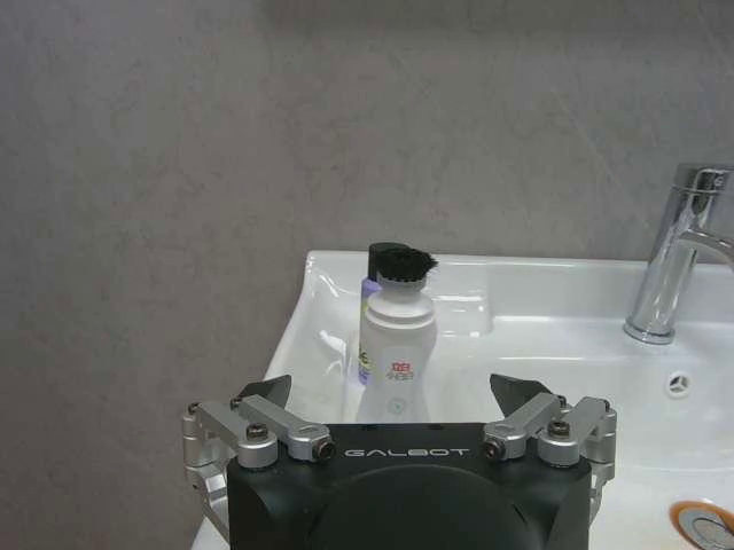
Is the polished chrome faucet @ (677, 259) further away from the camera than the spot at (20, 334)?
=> No
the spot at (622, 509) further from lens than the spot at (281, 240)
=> No
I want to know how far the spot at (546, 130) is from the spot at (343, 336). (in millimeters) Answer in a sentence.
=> The direct distance between the spot at (546, 130) and the spot at (343, 336) works out to 327 millimeters.
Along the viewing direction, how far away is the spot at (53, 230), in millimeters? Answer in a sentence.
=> The camera's distance to the spot at (53, 230) comes out to 552 millimeters.
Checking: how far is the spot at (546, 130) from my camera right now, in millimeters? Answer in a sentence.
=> The spot at (546, 130) is at a depth of 511 millimeters.
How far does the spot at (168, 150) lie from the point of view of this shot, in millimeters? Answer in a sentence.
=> The scene depth at the spot at (168, 150) is 520 millimeters.
